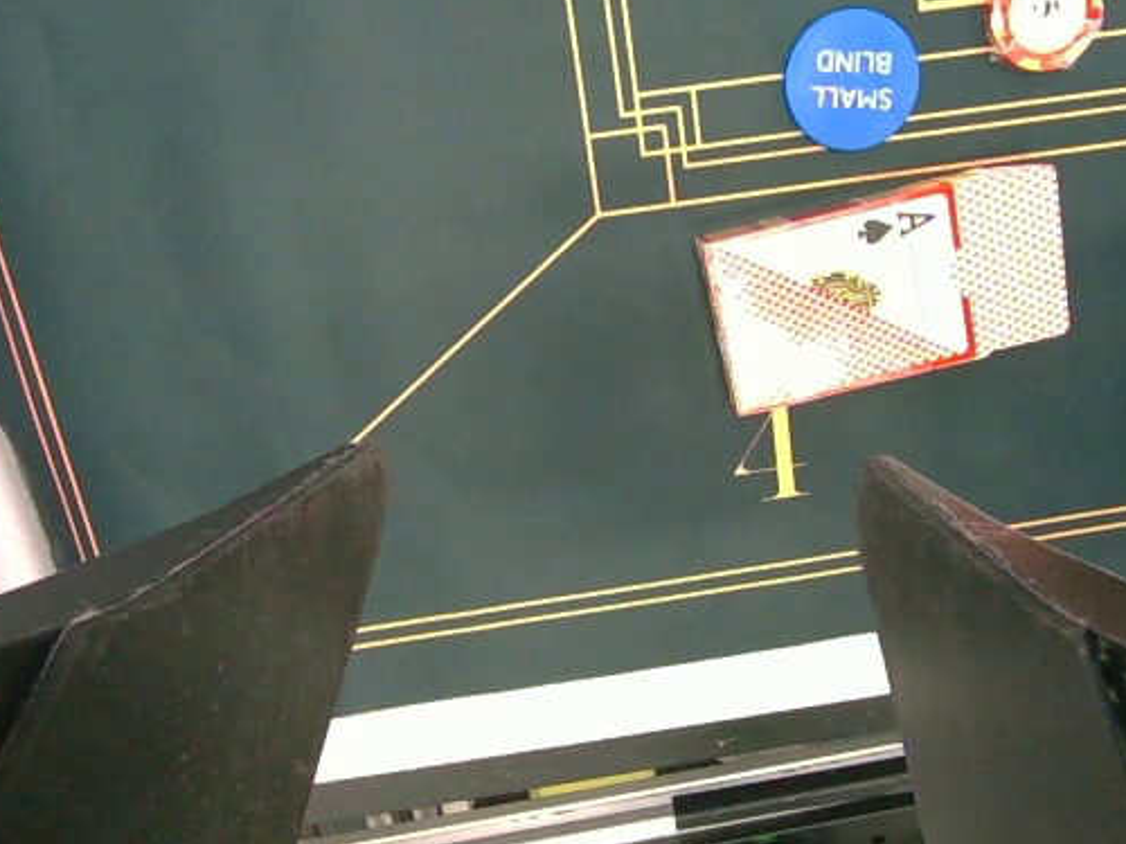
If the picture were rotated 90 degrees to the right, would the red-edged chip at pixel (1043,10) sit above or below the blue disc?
below
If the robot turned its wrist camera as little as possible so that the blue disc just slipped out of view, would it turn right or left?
left
